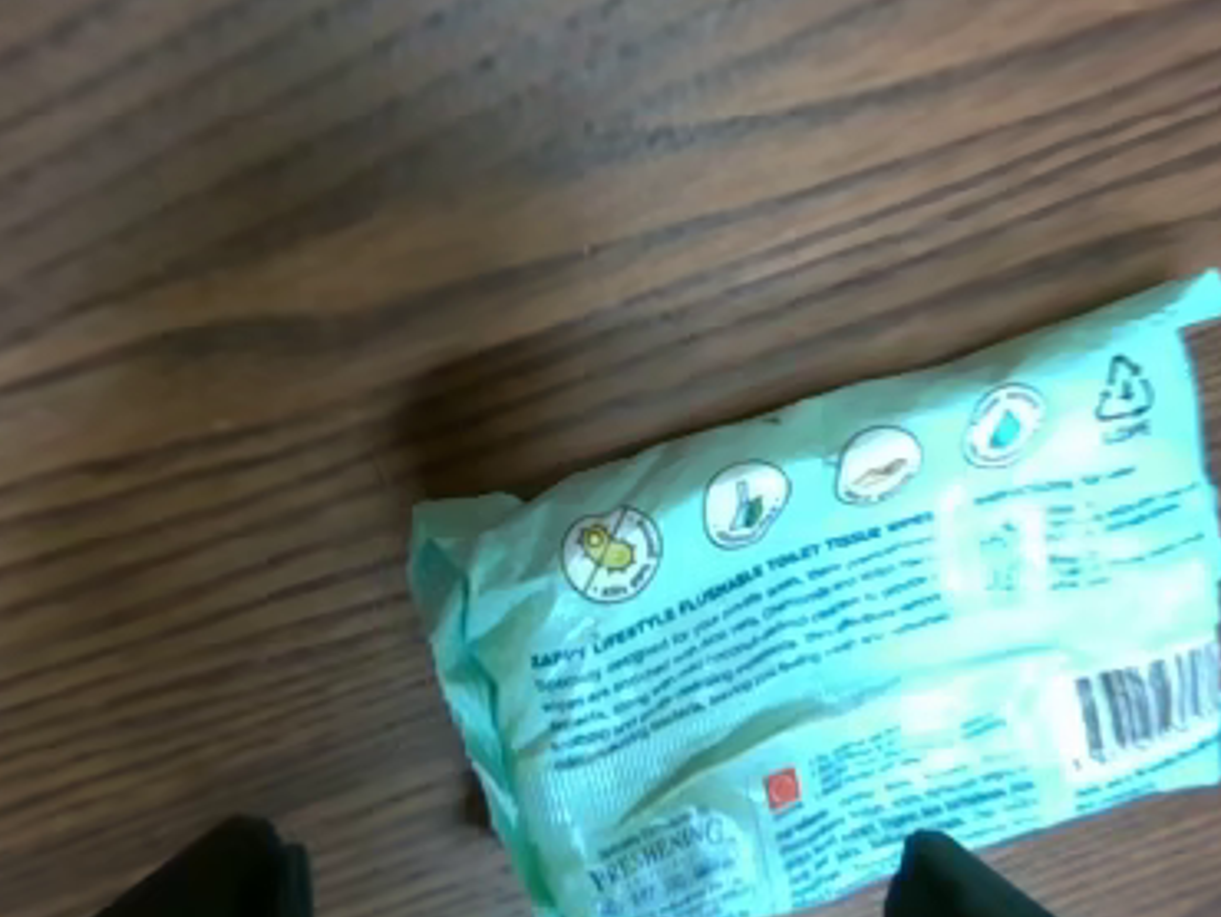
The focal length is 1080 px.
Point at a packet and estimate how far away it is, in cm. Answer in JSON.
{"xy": [829, 631], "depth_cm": 14.4}
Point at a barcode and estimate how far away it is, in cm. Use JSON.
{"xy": [1153, 700], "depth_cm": 15.7}
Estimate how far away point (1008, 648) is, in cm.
15.0
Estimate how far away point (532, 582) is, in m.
0.134
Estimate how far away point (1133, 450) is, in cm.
14.7
